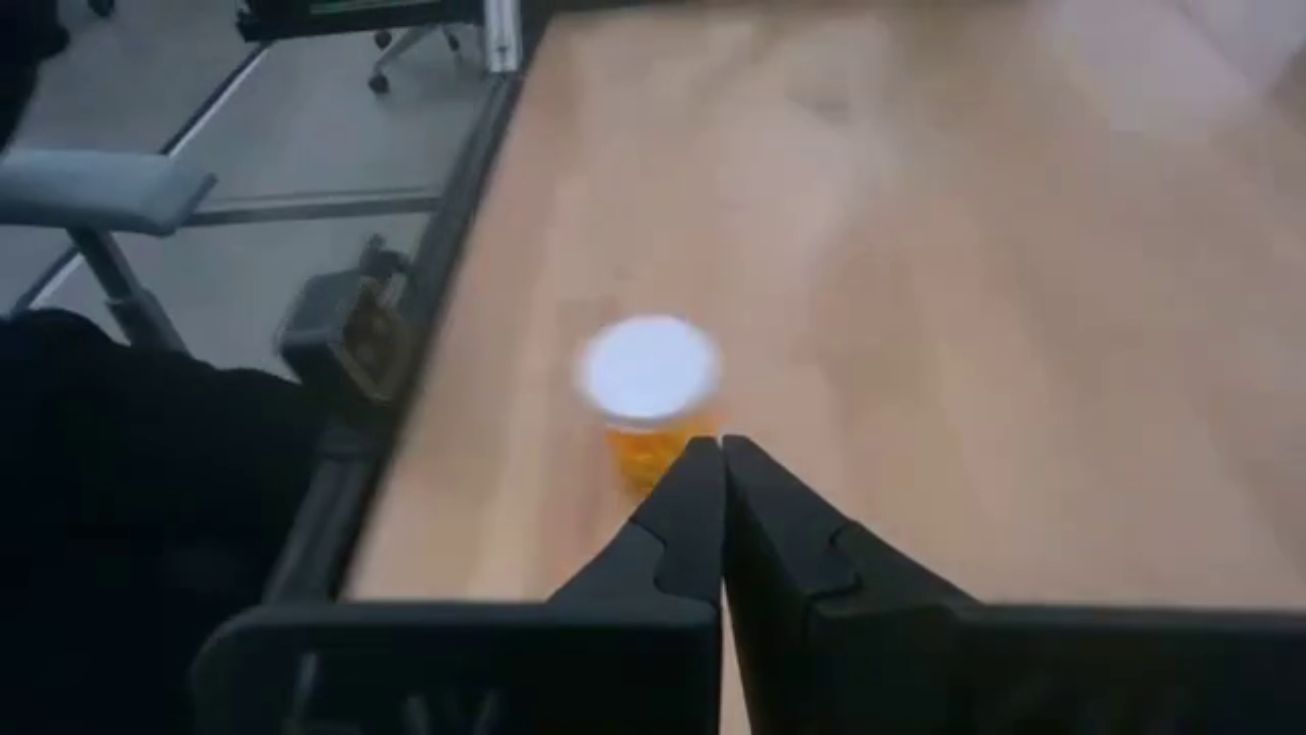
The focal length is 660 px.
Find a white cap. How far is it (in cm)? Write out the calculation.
Position in the image: (649, 360)
Edge pixels: (587, 395), (712, 345)
Size in the image = √((712 - 587)² + (395 - 345)²) = 135 px
Real size ≈ 4.6 cm
Distance from the camera = focal length · real size / size in the image = 660 · 4.6 / 135 = 22.5 cm
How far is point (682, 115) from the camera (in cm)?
45.2
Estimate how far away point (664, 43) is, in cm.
52.9
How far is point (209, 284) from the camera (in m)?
1.658
